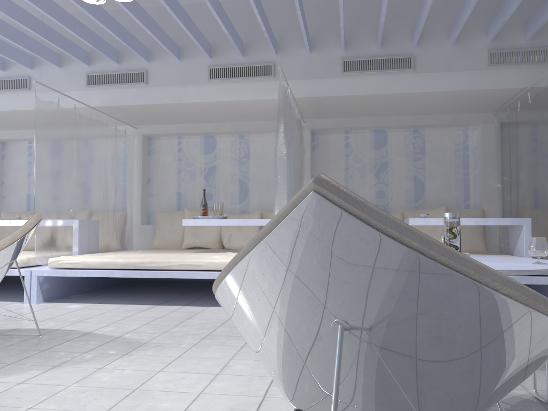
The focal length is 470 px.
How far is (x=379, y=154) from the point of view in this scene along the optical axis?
232 inches

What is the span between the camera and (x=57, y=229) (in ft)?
14.8

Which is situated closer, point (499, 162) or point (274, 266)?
point (274, 266)

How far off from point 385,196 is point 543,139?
2.04 metres

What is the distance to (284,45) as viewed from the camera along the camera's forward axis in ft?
16.2

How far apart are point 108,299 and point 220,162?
2.48m

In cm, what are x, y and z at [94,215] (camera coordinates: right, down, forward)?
(-196, 11, 518)

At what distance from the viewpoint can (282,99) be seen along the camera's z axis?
3923 millimetres

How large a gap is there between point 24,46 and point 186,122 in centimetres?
197

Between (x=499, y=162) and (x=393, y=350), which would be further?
(x=499, y=162)

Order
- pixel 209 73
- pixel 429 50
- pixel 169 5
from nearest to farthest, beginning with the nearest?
pixel 169 5 < pixel 429 50 < pixel 209 73

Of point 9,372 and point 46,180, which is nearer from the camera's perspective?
point 9,372

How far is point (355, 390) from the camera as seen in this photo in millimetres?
1012

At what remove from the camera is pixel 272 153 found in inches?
241

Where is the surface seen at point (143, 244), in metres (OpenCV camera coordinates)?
(-1.69, 0.51, 6.13)

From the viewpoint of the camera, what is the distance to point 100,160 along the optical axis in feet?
17.4

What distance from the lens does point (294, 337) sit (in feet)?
3.36

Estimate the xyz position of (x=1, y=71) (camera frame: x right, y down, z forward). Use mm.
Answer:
(-3126, -1537, 5441)

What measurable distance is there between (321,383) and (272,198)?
16.6 ft

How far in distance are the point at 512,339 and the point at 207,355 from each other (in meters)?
1.85

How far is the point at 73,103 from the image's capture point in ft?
17.3

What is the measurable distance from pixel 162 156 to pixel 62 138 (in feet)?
5.86

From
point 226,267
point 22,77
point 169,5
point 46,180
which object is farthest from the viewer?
point 22,77
